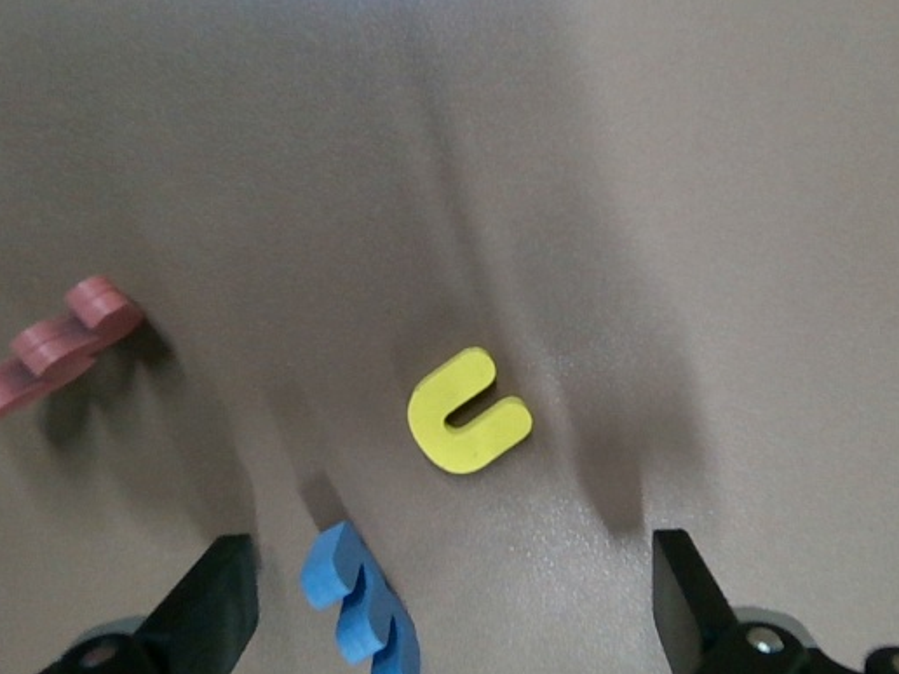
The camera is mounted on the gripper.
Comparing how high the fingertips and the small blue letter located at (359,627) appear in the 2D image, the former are higher.
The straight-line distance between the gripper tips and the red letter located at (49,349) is 97 mm.
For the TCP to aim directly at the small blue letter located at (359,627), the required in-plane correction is 18 mm to the left and 5 mm down.
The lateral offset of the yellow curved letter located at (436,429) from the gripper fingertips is 3 mm to the left.
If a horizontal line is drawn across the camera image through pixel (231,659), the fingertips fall above it.
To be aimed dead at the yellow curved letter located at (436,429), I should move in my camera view up.
